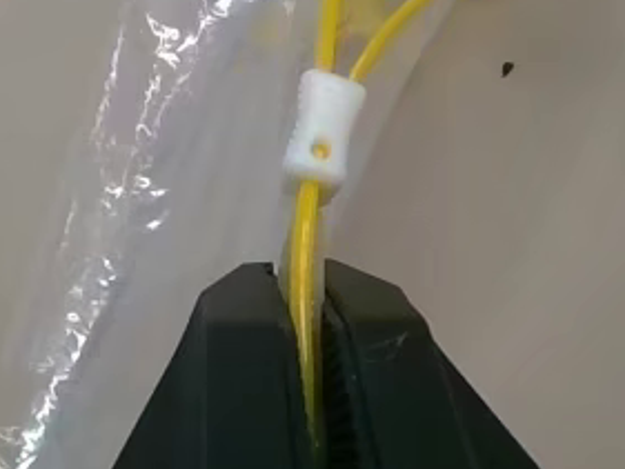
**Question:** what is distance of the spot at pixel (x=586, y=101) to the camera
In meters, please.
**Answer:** 0.157 m.

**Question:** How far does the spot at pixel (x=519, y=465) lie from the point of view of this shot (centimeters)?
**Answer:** 7.0 cm.

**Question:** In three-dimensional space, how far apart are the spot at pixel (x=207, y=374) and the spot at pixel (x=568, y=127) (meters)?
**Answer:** 0.104 m.

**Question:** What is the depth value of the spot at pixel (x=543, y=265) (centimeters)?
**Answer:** 14.7 cm.

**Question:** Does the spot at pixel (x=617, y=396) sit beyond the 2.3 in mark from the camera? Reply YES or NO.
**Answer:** YES.

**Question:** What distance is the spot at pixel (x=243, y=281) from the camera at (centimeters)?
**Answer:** 8.6 cm.

